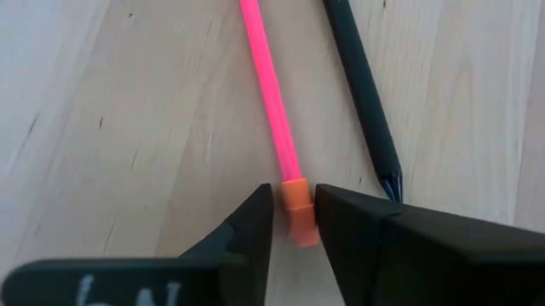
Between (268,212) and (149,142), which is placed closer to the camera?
(268,212)

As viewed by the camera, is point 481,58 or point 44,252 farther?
point 481,58

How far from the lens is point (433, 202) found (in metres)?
0.110

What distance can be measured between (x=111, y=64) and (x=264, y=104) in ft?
0.197

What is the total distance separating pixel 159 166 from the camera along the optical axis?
104mm

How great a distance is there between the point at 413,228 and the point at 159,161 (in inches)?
3.39

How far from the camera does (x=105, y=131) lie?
0.104 metres

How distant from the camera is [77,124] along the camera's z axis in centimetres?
10.3

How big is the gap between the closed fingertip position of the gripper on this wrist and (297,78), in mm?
48

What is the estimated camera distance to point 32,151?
0.101 m

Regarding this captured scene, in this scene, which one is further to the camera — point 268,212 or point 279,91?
point 279,91

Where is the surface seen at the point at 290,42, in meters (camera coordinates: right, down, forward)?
(0.007, -0.044, 0.112)

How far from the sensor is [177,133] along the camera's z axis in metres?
0.105

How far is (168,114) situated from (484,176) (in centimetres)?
12.8

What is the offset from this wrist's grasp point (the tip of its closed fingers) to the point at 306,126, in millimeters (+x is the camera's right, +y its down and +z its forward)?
(3, -29, 0)

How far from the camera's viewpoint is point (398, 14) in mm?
117

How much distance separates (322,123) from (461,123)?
0.193 ft

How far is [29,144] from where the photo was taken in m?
0.101

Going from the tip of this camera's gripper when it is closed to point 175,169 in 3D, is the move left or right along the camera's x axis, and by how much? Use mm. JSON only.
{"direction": "left", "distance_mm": 46}

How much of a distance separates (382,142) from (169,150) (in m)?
0.082

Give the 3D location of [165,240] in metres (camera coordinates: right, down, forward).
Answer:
(-0.039, 0.032, 0.101)

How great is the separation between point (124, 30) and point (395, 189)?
12.1 centimetres

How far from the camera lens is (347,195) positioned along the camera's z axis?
89mm

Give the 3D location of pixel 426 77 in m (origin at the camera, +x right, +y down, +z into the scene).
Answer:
(0.064, -0.031, 0.115)

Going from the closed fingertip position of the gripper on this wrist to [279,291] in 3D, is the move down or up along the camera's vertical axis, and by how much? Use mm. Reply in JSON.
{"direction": "down", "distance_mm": 33}
